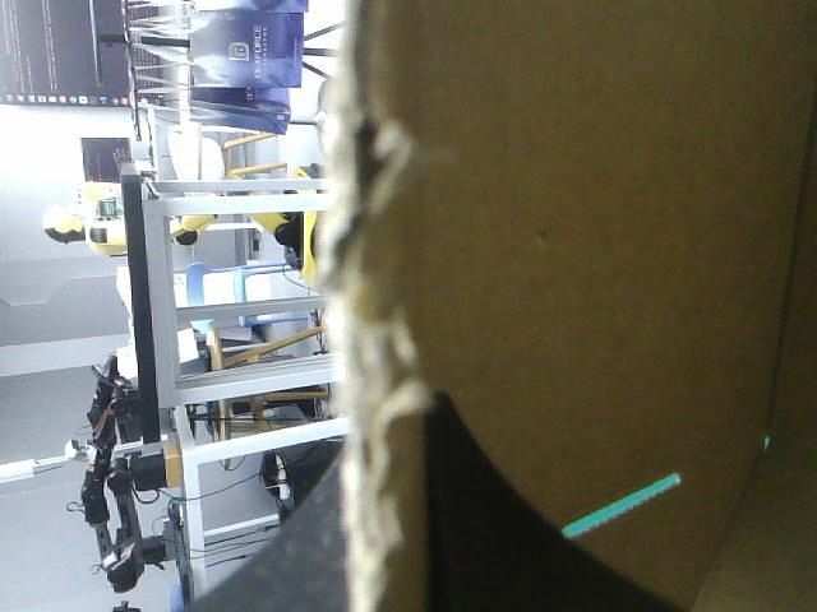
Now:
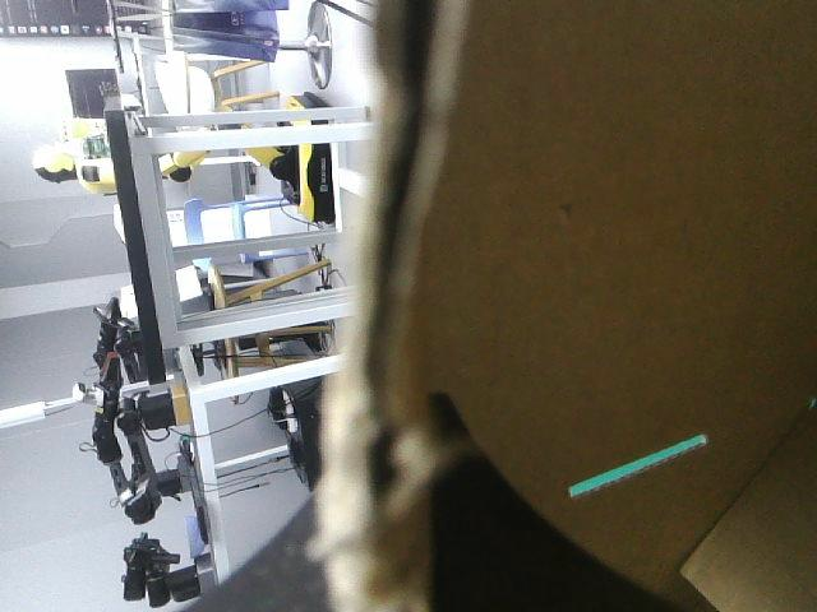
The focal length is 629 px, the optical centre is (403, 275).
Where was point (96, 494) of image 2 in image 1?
[78, 559]
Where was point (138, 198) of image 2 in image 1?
[147, 258]
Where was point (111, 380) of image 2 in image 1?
[106, 438]
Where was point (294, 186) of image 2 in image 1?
[297, 252]
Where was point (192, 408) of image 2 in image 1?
[184, 470]
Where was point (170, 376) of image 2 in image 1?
[164, 436]
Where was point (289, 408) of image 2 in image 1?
[281, 474]
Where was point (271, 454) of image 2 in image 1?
[260, 523]
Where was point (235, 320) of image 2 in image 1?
[232, 381]
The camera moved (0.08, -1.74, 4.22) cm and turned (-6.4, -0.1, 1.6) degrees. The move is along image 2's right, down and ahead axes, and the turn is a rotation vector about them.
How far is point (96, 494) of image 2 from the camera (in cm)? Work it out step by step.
In image 1: (78, 559)
Lens distortion: small
Without the rotation = (78, 559) rotated by (6.4, 0.1, -1.6) degrees = (100, 486)
Shift in y = 486 - 494 = -8 px, too small to triangulate
Estimated depth ~ 357.8 cm
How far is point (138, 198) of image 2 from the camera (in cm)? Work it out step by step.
In image 1: (147, 258)
Lens distortion: small
Without the rotation = (147, 258) rotated by (6.4, 0.1, -1.6) degrees = (145, 194)
Shift in x = 145 - 138 = 7 px, too small to triangulate
Estimated depth ~ 178.6 cm
